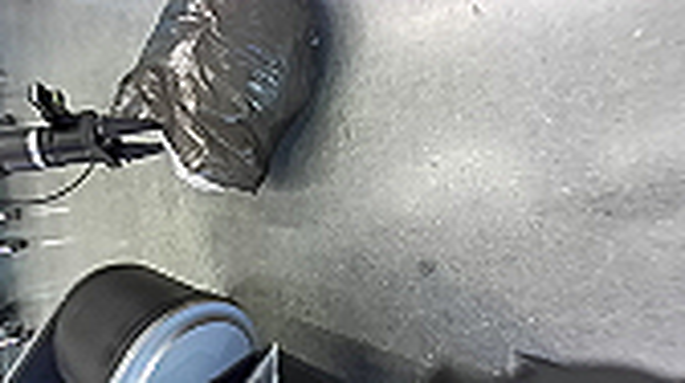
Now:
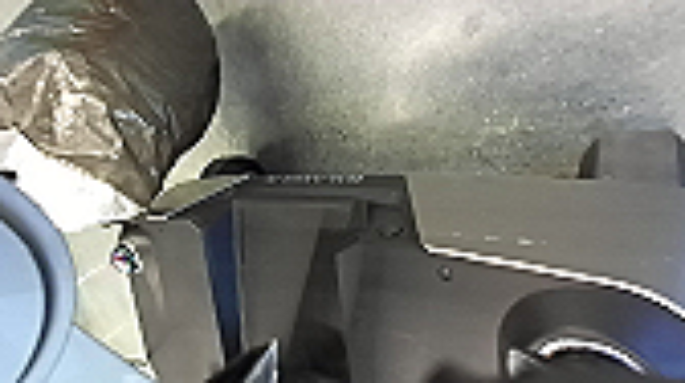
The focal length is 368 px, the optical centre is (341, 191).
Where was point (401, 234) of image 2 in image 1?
out of view
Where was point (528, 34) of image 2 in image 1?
[470, 297]
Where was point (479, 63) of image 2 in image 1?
[427, 302]
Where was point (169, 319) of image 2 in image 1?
out of view
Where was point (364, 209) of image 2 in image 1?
out of view
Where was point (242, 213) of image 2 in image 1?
out of view
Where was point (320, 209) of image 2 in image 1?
out of view
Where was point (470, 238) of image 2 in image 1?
out of view
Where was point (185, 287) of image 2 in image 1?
out of view
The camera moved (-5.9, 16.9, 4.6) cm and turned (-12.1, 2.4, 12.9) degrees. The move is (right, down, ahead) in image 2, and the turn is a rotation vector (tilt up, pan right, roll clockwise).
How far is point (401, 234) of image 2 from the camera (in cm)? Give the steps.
Match in image 1: out of view, so can't triangulate
Depth by eye ≈ 27.1 cm
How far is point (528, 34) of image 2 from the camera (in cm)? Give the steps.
Match in image 1: (470, 297)
Lens distortion: small
With the camera's turn undone = (470, 297) rotated by (12.1, -2.4, -12.9) degrees = (461, 188)
Parallax in y = 188 - 34 = 154 px
Pixels from centre = 188 - 191 = -3 px
Depth = (focal length * move down - pixels from centre * move ahead) / parallax = (368 * 16.9 - (-3) * 4.6) / 154 = (6219.2 - (-13.8)) / 154 = 6233 / 154 = 40.5 cm
